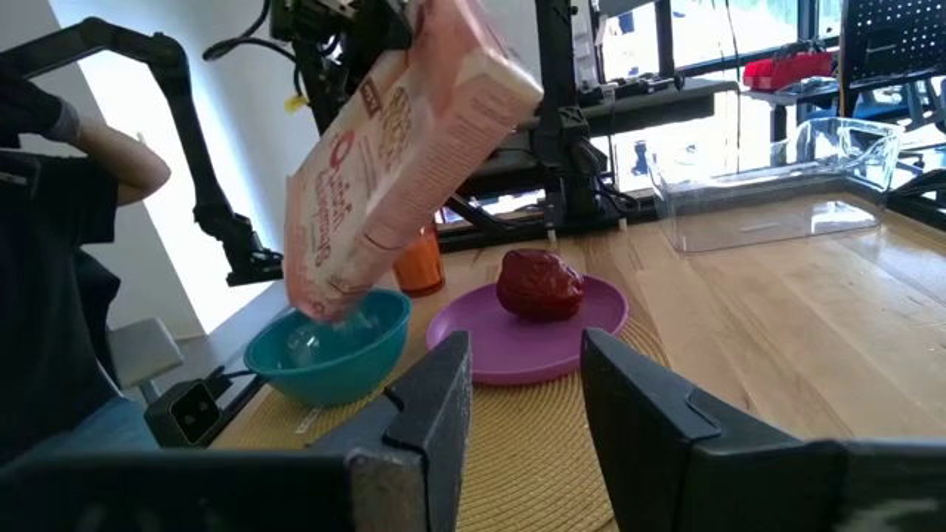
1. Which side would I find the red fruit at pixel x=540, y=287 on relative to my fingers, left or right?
right
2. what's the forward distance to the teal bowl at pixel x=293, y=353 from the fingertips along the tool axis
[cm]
31.5
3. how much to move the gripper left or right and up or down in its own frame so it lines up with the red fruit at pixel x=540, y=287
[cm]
4.3 right, 12.3 down
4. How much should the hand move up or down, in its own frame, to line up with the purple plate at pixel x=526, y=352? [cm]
17.3 down
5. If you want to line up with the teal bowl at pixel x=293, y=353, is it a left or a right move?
left
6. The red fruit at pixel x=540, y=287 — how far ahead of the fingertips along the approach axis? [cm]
32.9
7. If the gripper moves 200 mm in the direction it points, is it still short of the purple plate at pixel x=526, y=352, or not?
Yes
